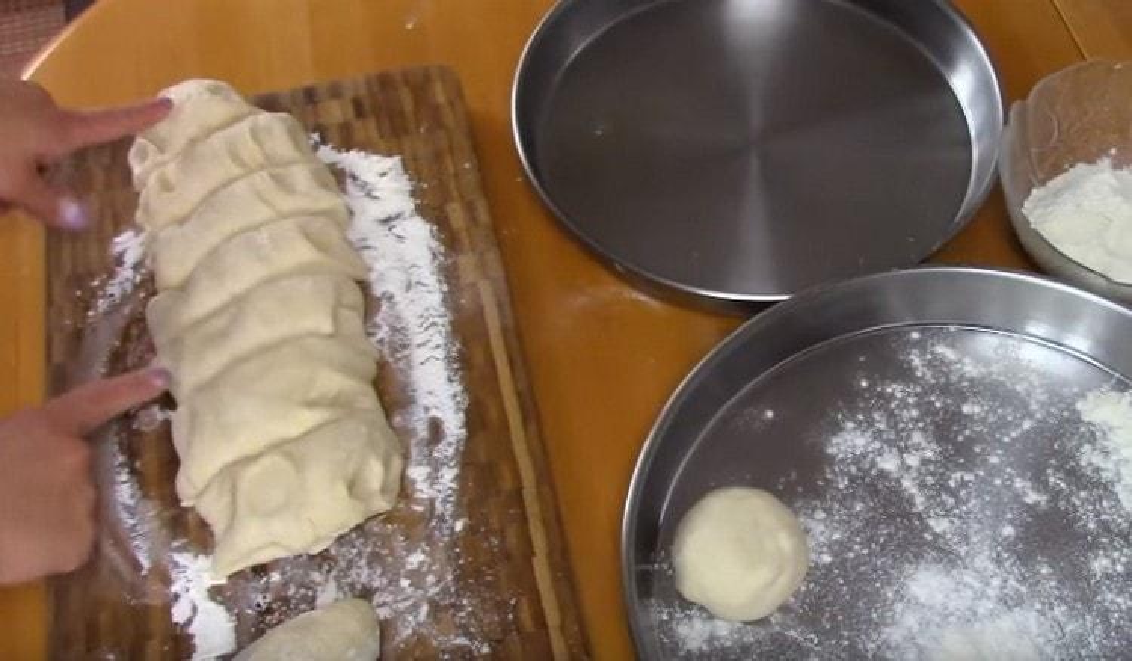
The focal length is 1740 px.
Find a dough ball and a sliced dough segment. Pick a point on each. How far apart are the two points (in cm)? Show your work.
Dough ball: at (740, 554), depth ≈ 99.7 cm
Sliced dough segment: at (257, 267), depth ≈ 107.4 cm
Offset across the image ≈ 33.4 cm
Depth offset = 107.4 - 99.7 = 7.7 cm
Total distance = √(offset across the image² + depth offset²) = √(33.4² + 7.7²) = 34.3 cm
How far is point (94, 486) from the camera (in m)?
1.046
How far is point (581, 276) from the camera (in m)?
1.141
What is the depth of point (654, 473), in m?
1.042
